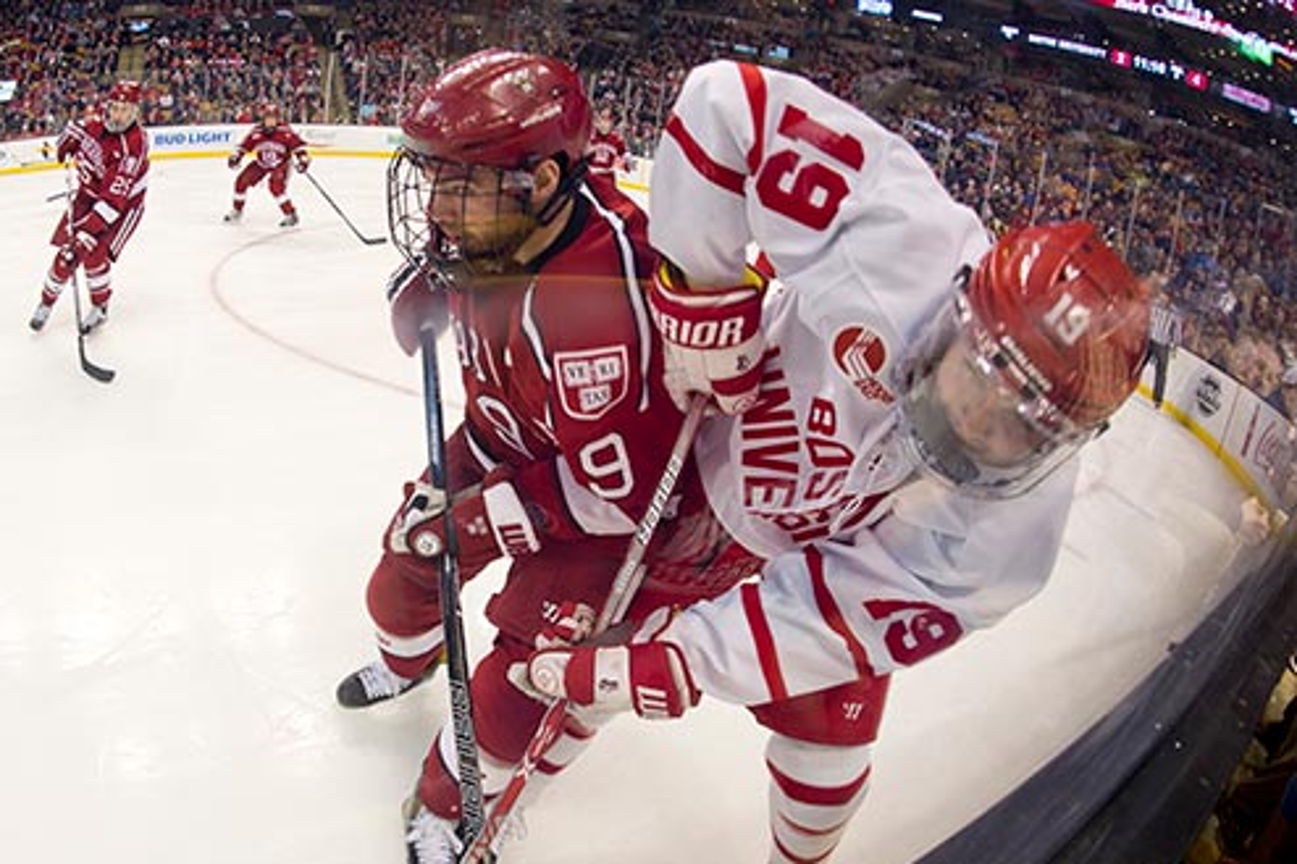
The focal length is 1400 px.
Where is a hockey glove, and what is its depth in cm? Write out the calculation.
Location: (618, 676)
Edges: (515, 684), (694, 681)
Size in the image = √((694 − 515)² + (684 − 681)²) = 179 px
Real size ≈ 30.8 cm
Depth = focal length × real size ÷ size in the image = 1400 × 30.8 ÷ 179 = 240.9 cm
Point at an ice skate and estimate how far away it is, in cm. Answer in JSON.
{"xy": [429, 852], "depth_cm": 313.4}
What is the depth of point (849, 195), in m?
2.148
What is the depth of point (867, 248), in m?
2.111
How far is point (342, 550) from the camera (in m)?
4.602
